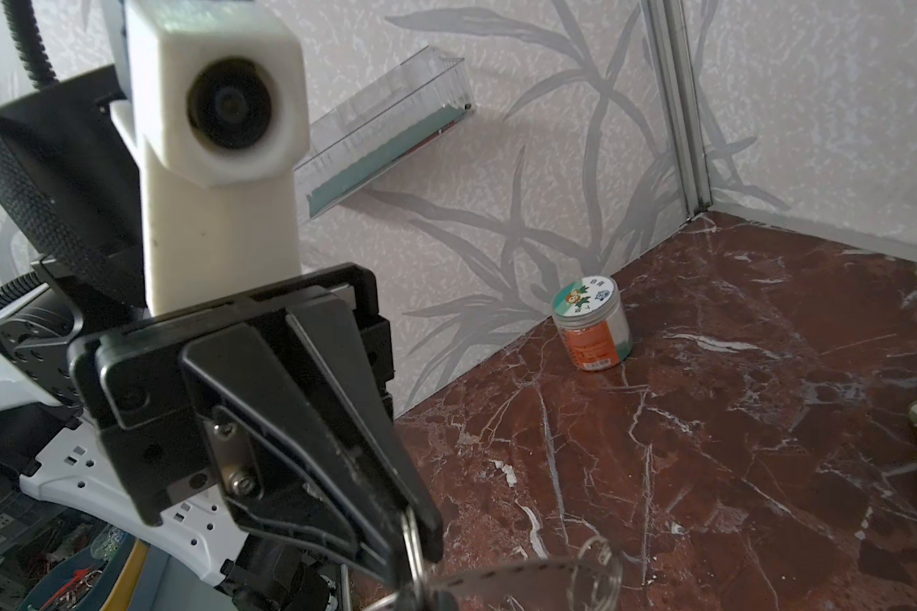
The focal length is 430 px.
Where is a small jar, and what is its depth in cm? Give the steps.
Position in the image: (587, 308)
Endpoints: (579, 279), (603, 369)
Size in pixels = sqrt((603 - 579)**2 + (369 - 279)**2) = 93 px
Actual size ~ 11.4 cm
Distance = focal length * actual size / size in pixels = 430 * 11.4 / 93 = 52.7 cm
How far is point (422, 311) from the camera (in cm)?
74.1
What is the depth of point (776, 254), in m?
0.550
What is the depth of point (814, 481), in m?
0.362
